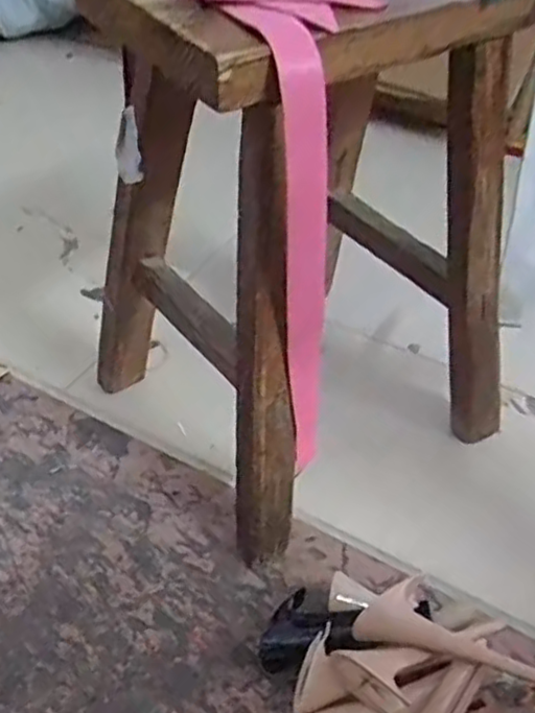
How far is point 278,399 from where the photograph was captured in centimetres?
57.2

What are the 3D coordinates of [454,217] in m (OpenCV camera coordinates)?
(0.159, -0.118, 0.643)

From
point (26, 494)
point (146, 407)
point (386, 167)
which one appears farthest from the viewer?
point (386, 167)

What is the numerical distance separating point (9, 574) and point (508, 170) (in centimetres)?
55.8

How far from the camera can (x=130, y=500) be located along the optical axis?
695 mm

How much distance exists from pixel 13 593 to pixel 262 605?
225 mm

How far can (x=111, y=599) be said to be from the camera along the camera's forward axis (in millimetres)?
612

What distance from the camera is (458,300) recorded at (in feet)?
2.299

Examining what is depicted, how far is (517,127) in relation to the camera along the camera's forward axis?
23.10 inches

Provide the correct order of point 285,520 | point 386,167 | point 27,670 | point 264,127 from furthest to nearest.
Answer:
point 386,167 > point 285,520 > point 27,670 > point 264,127

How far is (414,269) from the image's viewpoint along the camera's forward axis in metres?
0.727

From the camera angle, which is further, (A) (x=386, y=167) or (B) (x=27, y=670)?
(A) (x=386, y=167)

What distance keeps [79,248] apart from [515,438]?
2.092 ft

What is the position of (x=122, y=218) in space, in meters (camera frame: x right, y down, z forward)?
(-0.133, -0.125, 0.661)

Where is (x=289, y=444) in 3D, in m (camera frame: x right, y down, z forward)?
(0.019, 0.075, 0.602)

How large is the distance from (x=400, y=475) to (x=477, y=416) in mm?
105

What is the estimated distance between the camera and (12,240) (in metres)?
1.026

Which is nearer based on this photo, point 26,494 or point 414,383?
point 26,494

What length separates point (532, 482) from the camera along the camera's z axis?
0.846 meters

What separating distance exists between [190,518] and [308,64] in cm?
42.3

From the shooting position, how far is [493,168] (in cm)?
60.9

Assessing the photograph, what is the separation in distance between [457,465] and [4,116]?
1.014 metres

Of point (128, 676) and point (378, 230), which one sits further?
point (378, 230)
